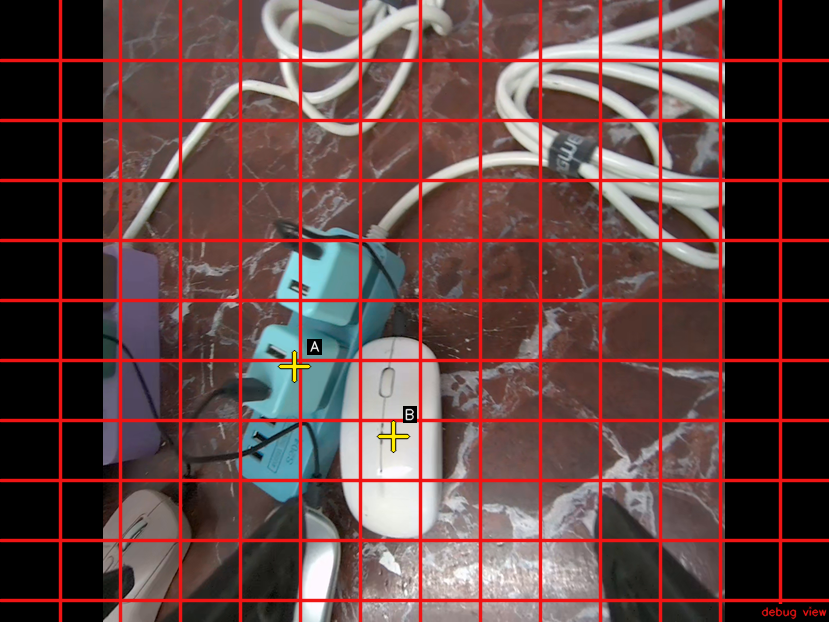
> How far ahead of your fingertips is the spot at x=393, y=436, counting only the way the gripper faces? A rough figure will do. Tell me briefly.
Approx. 0.08 metres.
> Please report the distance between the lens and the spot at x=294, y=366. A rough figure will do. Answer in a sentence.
It's roughly 0.17 metres from the lens.
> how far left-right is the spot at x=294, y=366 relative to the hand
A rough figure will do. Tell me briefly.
0.08 metres to the left, more or less.
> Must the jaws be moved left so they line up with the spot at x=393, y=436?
yes
